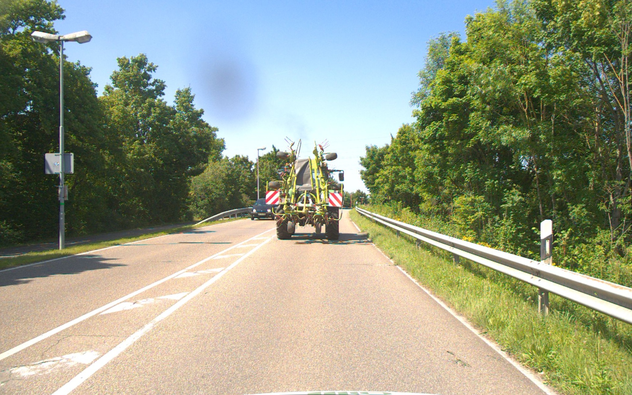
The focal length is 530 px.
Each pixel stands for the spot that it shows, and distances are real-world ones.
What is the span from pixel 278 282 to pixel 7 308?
4.16m

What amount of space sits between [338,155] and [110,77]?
26387mm

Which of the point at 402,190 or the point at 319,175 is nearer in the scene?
the point at 319,175

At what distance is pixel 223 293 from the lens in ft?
27.3

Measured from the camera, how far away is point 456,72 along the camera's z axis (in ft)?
69.3

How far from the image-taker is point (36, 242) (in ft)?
73.6

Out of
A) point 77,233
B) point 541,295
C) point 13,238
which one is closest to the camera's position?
point 541,295

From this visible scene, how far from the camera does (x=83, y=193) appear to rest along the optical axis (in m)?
27.9

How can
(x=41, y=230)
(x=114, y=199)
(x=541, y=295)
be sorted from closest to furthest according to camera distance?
(x=541, y=295) → (x=41, y=230) → (x=114, y=199)

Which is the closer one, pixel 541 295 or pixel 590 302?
pixel 590 302

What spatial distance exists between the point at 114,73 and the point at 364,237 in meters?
28.4

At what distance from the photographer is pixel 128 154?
32.2 metres

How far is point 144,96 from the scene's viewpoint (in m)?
38.1

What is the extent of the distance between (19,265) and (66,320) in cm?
619

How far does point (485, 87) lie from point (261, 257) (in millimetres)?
8812

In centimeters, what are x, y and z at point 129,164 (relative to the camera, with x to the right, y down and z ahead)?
(-1167, -174, 3230)

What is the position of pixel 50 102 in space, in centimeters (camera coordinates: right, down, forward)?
(-1080, -348, 2119)

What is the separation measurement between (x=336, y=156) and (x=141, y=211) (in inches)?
888

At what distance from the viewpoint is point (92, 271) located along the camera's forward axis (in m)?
10.8

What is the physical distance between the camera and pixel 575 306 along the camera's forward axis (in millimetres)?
6479

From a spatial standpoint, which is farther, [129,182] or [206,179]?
[206,179]

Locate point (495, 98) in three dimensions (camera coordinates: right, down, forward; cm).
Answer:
(559, -291, 1700)

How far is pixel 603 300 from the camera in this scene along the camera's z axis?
16.8 feet
